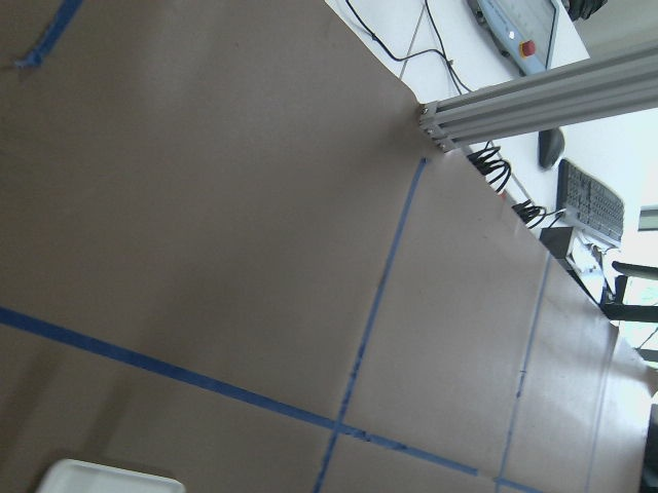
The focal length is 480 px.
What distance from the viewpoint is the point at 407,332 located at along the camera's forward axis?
59.0 cm

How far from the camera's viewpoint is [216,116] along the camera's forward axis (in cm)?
41.6

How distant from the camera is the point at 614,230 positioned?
1.337 m

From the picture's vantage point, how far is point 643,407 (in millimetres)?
1279

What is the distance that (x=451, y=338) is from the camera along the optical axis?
2.147 ft

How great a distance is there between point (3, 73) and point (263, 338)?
0.284m

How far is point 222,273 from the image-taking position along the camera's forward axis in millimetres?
418

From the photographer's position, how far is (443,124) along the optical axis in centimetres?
58.8

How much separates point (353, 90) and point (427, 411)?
0.406m

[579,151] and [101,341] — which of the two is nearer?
[101,341]

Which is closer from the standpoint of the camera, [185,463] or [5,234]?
[5,234]

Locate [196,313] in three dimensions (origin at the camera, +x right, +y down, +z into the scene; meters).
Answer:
(-0.111, 0.054, 0.401)

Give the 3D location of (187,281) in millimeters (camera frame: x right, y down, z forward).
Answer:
(-117, 27, 395)

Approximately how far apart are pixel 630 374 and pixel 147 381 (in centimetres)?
124.6

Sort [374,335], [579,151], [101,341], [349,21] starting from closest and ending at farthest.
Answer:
[101,341]
[374,335]
[349,21]
[579,151]

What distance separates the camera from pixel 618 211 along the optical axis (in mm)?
1371

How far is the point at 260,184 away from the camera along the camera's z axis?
0.445 metres

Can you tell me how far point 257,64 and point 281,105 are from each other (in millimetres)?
43

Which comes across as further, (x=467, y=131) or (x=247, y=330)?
(x=467, y=131)

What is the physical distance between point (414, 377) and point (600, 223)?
94.2cm

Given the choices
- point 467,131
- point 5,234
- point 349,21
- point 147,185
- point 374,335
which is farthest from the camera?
point 349,21

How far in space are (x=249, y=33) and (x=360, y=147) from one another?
16.8cm

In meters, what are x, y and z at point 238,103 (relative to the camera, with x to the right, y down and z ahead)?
(-0.082, -0.132, 0.430)
